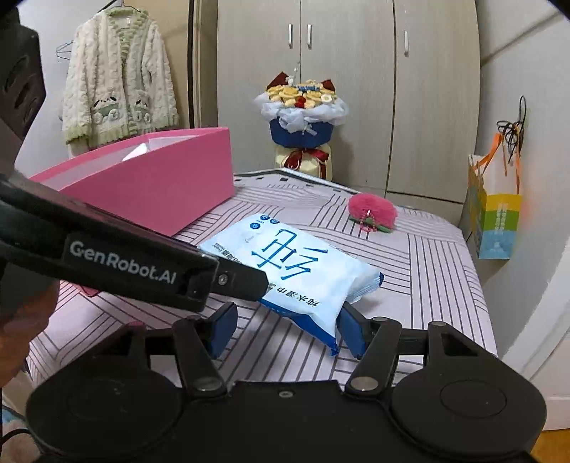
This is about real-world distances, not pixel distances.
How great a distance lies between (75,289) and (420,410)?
0.308 metres

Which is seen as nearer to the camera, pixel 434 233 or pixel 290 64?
pixel 434 233

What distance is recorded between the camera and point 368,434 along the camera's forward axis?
4.1 cm

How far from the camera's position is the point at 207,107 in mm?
1157

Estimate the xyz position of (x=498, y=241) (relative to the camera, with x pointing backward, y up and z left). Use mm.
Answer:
(-518, 17, -548)

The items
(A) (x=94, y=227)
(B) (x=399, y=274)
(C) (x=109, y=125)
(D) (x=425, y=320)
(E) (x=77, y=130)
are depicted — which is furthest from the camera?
(C) (x=109, y=125)

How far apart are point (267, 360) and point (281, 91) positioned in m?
0.759

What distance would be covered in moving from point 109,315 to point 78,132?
95.1 cm

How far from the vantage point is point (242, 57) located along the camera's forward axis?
2.798 feet

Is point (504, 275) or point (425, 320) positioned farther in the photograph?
point (504, 275)

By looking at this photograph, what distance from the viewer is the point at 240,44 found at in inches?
32.49

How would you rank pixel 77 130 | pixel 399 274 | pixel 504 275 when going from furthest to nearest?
pixel 77 130 → pixel 504 275 → pixel 399 274

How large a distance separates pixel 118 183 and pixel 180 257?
19.3cm

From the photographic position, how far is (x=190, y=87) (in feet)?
2.475

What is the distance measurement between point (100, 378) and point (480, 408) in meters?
0.091

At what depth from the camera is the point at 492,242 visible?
0.529 meters

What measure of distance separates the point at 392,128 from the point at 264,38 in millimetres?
611

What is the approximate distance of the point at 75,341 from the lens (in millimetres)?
160

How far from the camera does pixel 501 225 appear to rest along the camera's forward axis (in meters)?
0.494

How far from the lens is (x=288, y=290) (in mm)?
143

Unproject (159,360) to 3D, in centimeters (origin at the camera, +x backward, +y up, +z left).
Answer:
(-15.5, -7.7, 8.6)

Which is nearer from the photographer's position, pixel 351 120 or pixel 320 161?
pixel 320 161

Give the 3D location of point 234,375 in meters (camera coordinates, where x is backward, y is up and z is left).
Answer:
(-0.157, -0.084, 0.033)
